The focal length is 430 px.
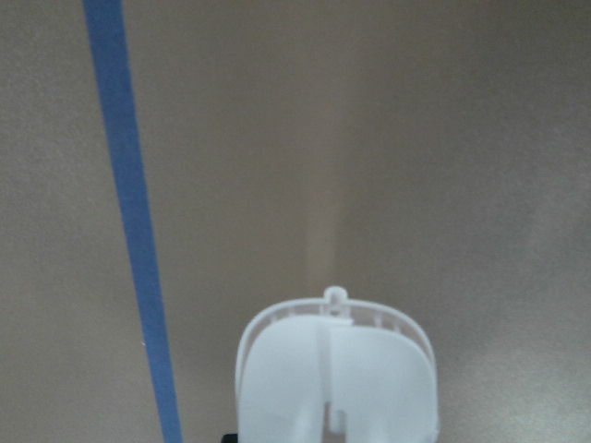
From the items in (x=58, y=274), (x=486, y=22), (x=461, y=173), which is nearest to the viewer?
(x=486, y=22)

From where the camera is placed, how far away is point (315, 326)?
0.491 feet

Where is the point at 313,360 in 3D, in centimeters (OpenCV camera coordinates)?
(0.6, 4.7, 14.7)

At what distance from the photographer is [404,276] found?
0.554 feet

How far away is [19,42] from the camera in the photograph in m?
0.122

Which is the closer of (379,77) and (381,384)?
(379,77)

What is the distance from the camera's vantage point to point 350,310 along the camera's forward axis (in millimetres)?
177

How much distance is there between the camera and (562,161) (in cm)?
14.3

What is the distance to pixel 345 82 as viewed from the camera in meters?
0.128

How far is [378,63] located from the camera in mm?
125

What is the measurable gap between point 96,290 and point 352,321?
0.339ft

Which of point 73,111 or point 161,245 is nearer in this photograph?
point 73,111

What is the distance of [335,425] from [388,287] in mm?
55

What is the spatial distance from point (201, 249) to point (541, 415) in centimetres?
19.3

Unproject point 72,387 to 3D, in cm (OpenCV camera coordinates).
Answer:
(-10.8, 8.0, 20.8)

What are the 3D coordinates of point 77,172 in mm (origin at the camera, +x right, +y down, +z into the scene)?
(-74, -17, 144)

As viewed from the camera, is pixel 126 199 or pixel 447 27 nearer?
pixel 447 27

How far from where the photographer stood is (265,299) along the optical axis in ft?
0.575

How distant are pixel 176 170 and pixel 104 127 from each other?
0.025m

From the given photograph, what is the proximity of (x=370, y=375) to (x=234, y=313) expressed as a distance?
0.061m

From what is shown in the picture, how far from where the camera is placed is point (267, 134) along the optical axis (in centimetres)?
13.7

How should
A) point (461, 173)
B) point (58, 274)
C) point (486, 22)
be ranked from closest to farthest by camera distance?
point (486, 22), point (461, 173), point (58, 274)

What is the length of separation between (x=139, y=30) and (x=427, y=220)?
0.364 ft
